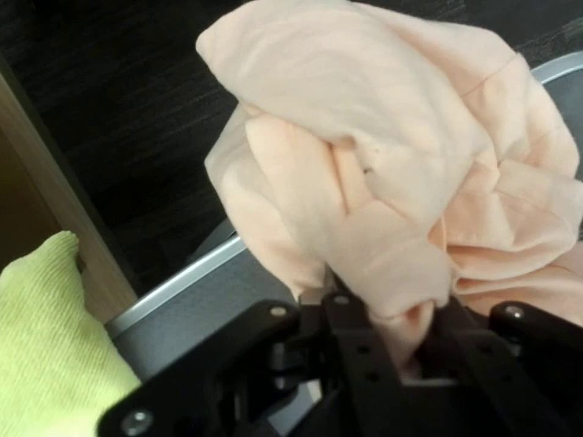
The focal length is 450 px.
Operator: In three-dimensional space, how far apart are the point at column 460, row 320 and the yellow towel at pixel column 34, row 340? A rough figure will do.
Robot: approx 7 inches
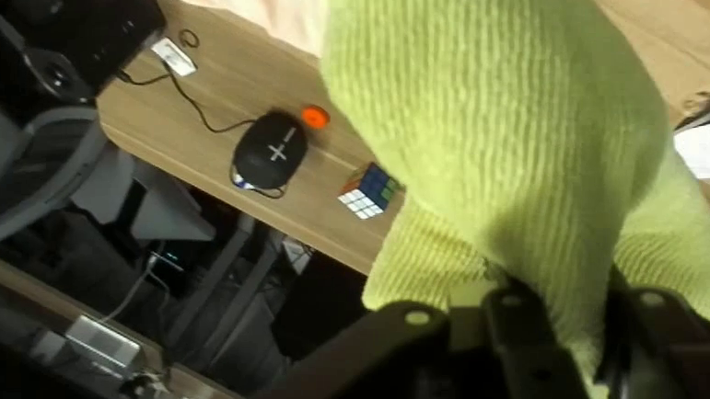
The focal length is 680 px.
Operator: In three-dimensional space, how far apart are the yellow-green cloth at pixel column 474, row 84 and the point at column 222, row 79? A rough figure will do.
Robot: approx 38 inches
